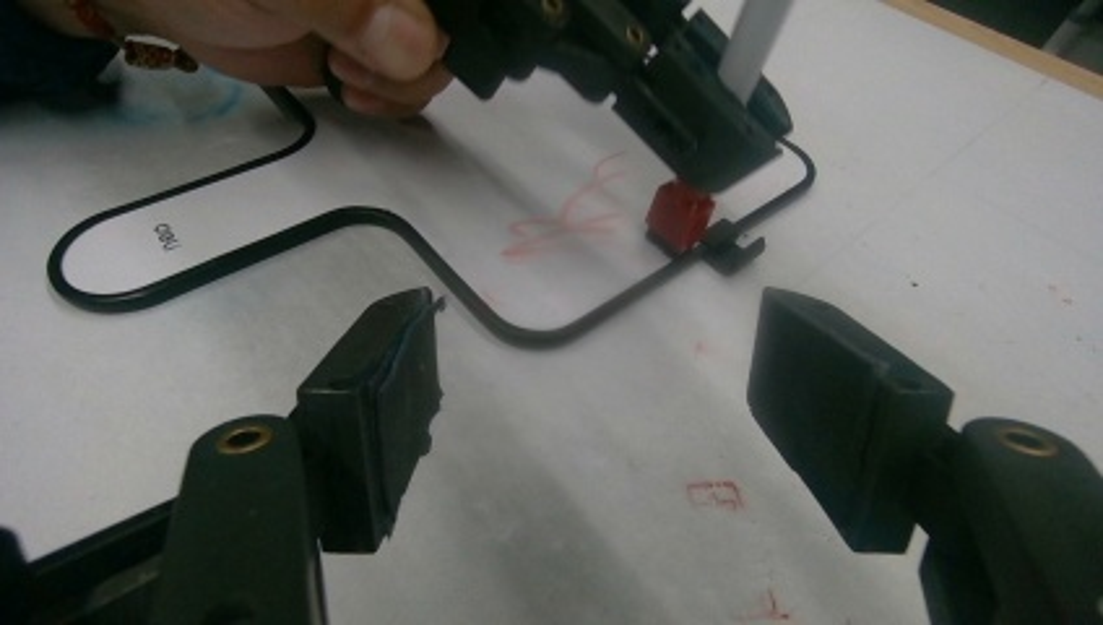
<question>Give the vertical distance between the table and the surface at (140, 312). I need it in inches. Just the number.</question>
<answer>0.0</answer>
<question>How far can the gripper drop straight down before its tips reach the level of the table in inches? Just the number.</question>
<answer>1.8</answer>
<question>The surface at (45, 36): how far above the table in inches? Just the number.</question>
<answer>1.1</answer>
